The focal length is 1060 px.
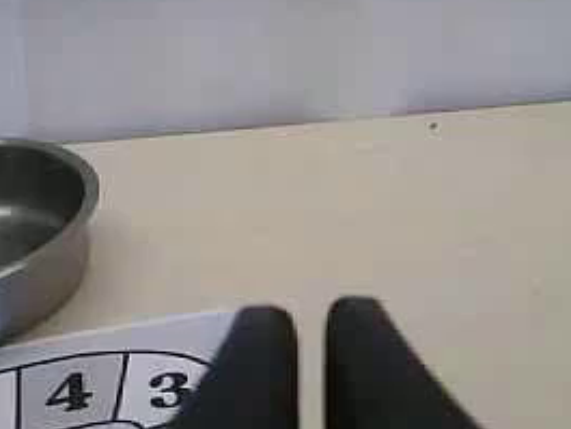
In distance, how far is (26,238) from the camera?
60.8 centimetres

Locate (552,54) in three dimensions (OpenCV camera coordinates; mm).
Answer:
(179, -107, 708)

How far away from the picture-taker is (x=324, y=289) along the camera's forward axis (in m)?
0.546

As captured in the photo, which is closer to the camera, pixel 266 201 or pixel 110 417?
pixel 110 417

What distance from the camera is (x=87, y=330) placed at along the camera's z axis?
525 mm

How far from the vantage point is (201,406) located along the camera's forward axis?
3.64 inches

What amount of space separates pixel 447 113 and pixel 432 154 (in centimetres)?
6.2

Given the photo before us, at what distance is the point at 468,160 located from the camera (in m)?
0.661

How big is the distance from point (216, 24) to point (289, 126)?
89 mm

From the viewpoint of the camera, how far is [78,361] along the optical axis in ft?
1.656

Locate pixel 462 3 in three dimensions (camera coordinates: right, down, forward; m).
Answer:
(0.115, -0.137, 0.685)

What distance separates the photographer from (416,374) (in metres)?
0.098

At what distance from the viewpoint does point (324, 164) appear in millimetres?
669

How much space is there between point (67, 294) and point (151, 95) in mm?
205

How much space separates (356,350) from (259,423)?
0.017 m

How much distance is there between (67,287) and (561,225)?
26.7 cm

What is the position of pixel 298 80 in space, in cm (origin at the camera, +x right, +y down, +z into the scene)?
(0.9, -9.0, 70.8)

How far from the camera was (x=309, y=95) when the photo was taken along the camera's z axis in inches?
28.17

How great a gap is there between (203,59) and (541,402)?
338mm
